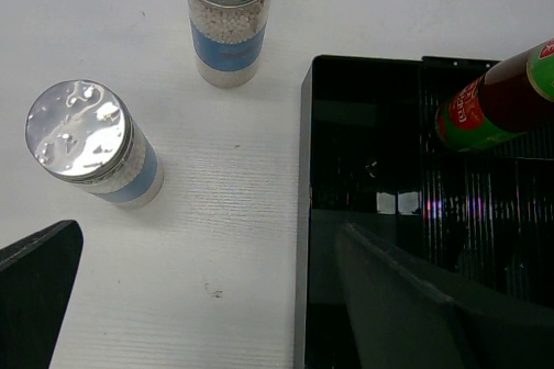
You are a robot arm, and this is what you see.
If I'm looking through this camera, how far away is the glossy black divided tray at pixel <490, 215>? -> About 14.5 inches.
Check: the silver-lidded shaker at pixel <86, 138> lies to the left of the end effector? -> Yes
What's the distance between the gripper's fingertips and the blue label at pixel <222, 56>? -> Around 8.5 inches, I'd say.
Need depth of the silver-lidded shaker at pixel <86, 138> from the camera. -> The silver-lidded shaker at pixel <86, 138> sits about 9.2 inches away.
Tell me the sideways distance I'd have to cover to line up with the glossy black divided tray at pixel <490, 215>. -> I'd say 9.2 inches right.
